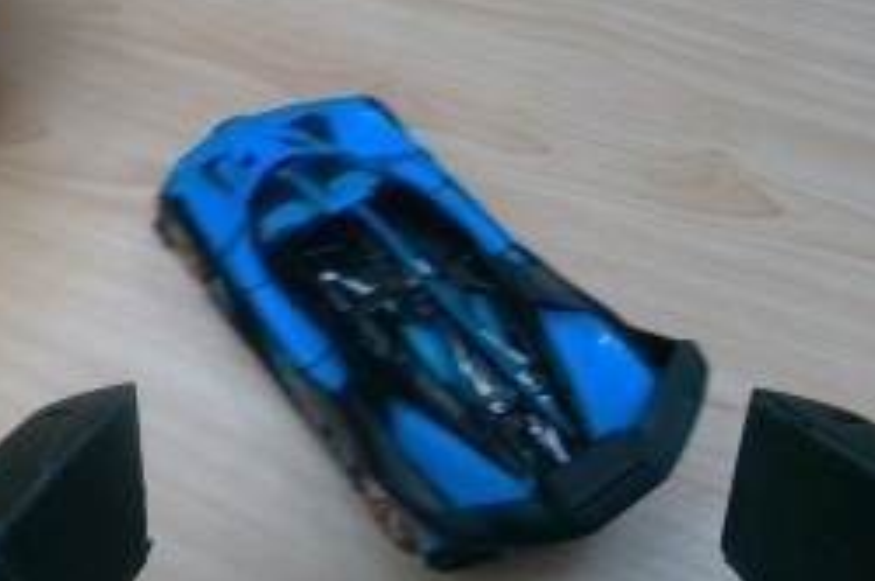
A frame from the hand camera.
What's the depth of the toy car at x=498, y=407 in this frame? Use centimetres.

15.2 cm

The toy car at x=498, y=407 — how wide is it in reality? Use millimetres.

65 mm

